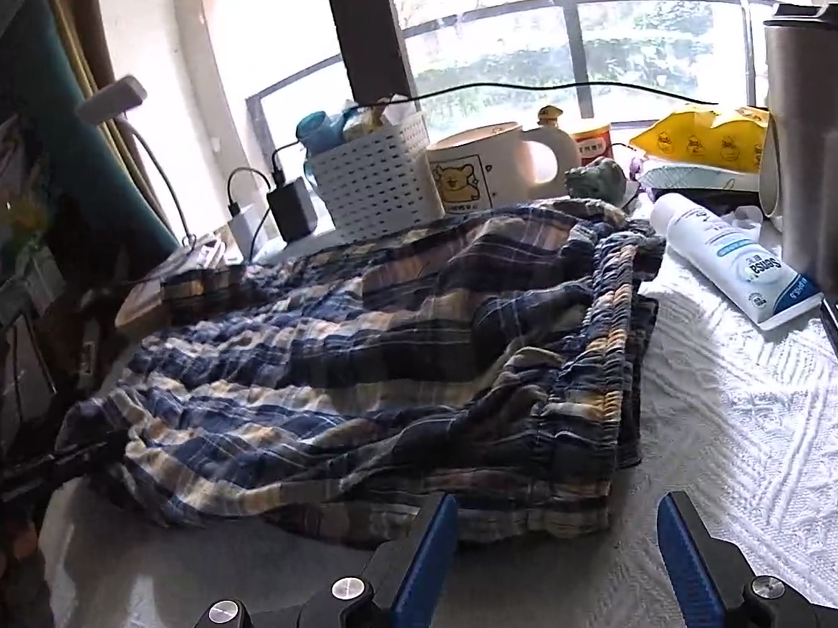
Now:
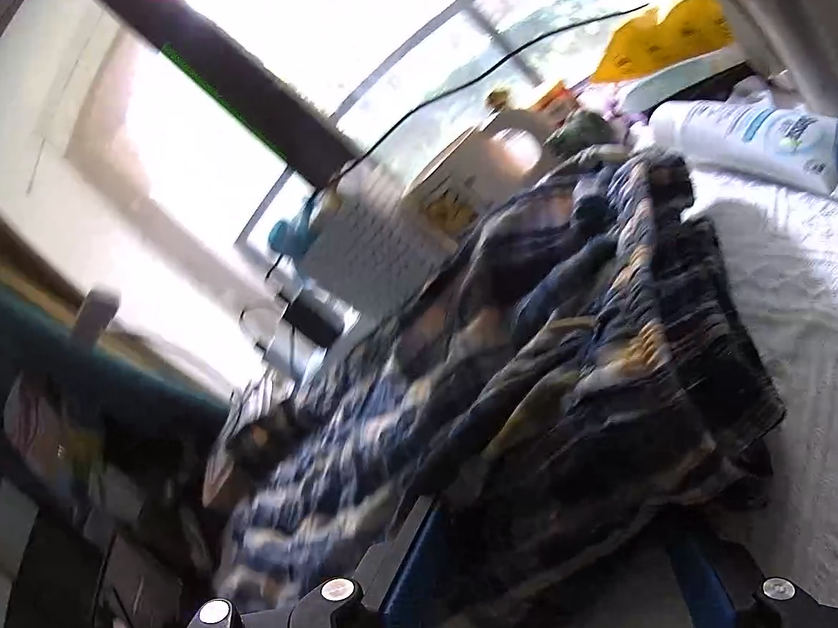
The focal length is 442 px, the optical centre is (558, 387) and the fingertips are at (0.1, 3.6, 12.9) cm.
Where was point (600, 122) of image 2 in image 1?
[618, 176]
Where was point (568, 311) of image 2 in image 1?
[538, 335]
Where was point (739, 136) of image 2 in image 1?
[715, 249]
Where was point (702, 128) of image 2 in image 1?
[692, 227]
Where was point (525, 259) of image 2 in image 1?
[507, 262]
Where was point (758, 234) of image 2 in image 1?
[688, 327]
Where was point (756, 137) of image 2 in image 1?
[728, 256]
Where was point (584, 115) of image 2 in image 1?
[608, 166]
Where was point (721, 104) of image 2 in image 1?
[717, 218]
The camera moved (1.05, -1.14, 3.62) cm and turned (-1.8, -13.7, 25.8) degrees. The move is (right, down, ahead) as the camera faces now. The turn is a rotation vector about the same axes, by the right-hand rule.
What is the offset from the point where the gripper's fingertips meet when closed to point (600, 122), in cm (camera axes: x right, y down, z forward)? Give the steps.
Same point in image 1: (618, 176)
Lens distortion: too large to triangulate
Depth by eye ≈ 26.7 cm
Right of the camera ≈ 2.9 cm
Down from the camera ≈ -18.6 cm
Offset = (right, down, depth) − fingertips = (2.9, -18.6, 26.7) − (0.1, 3.6, 12.9) = (2.8, -22.2, 13.8) cm
Between the fingers? no
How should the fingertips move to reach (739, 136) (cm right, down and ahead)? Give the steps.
Same point in image 1: (715, 249)
Lens distortion: too large to triangulate
Depth by eye ≈ 16.8 cm
Right of the camera ≈ 8.4 cm
Down from the camera ≈ -11.7 cm
Offset = (right, down, depth) − fingertips = (8.4, -11.7, 16.8) − (0.1, 3.6, 12.9) = (8.3, -15.3, 3.9) cm
Between the fingers? no
